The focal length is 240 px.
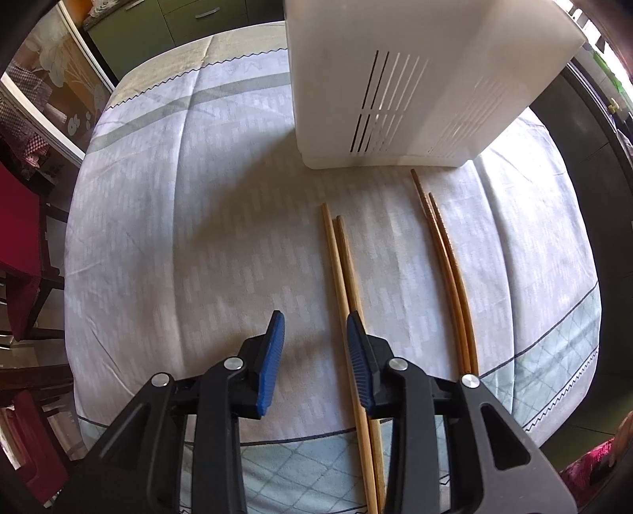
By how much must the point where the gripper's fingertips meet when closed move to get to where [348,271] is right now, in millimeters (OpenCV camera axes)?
(20, -28, 9)

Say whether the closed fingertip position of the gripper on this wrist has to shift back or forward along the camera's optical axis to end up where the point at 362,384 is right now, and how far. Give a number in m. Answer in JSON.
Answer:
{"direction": "back", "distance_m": 0.053}

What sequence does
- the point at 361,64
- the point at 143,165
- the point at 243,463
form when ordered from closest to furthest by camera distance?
the point at 361,64 → the point at 243,463 → the point at 143,165

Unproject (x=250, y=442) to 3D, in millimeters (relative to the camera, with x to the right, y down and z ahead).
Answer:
(-41, 117, 119)

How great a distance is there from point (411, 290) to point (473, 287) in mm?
51

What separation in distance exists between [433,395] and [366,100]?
0.398 feet

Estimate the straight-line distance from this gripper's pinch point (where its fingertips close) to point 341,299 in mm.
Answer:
20

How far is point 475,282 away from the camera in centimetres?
14.3

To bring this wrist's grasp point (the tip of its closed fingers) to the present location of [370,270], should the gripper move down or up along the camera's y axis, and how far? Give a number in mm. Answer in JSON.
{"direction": "up", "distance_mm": 28}

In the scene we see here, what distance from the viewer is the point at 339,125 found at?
111 millimetres

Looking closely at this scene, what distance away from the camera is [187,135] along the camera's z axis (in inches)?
6.39

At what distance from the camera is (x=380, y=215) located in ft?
0.494

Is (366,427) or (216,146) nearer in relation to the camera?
(366,427)

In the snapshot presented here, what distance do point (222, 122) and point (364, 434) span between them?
0.247m

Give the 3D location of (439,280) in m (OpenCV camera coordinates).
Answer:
(0.081, 0.014, 0.143)

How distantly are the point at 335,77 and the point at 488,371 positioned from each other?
0.665ft

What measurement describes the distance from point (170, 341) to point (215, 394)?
0.096 m

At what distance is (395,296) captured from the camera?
0.141m

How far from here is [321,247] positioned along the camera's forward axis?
0.145 meters

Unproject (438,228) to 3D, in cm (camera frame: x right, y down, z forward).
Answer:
(8.4, -2.1, 15.0)

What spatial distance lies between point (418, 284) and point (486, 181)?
0.115 m

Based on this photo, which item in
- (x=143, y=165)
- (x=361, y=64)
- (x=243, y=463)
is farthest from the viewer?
(x=143, y=165)

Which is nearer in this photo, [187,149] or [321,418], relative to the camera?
[321,418]

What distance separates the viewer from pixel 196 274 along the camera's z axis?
14.1 centimetres

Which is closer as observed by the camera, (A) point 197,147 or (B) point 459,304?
(B) point 459,304

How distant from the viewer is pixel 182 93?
0.174 m

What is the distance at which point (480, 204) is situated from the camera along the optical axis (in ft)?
0.509
